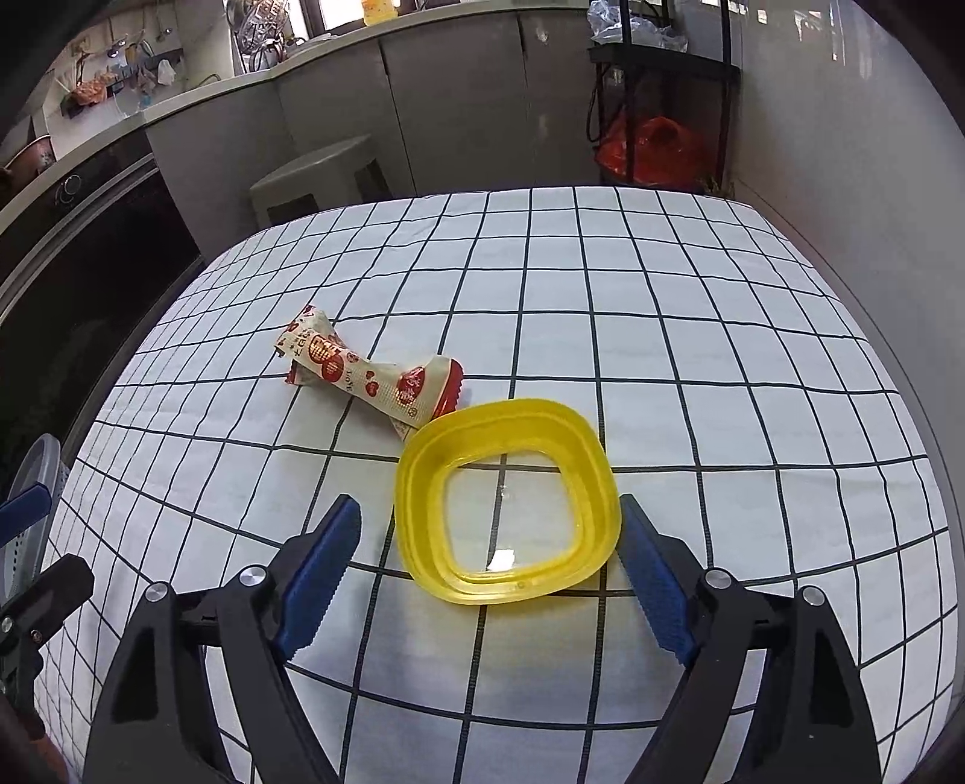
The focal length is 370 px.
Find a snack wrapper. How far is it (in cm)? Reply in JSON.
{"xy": [414, 395], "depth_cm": 13.4}
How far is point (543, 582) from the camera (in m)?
0.107
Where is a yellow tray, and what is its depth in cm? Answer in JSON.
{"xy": [464, 436], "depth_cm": 13.9}
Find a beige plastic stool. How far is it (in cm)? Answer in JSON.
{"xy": [343, 172], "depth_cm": 63.5}
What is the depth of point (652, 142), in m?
0.456
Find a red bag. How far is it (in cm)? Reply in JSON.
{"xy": [671, 156], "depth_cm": 46.5}
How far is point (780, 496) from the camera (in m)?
0.110
